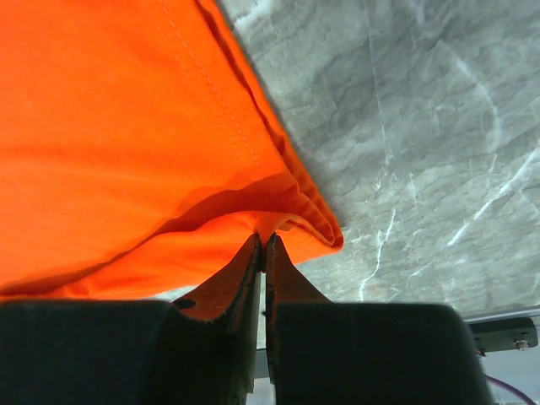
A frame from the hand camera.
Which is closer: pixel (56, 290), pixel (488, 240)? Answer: Pixel (488, 240) is closer.
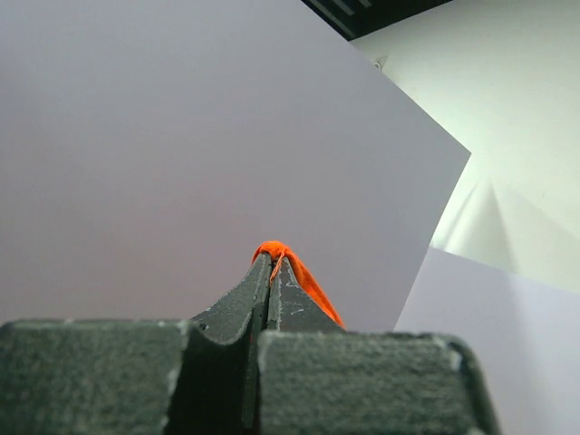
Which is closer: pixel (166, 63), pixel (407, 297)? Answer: Pixel (166, 63) is closer.
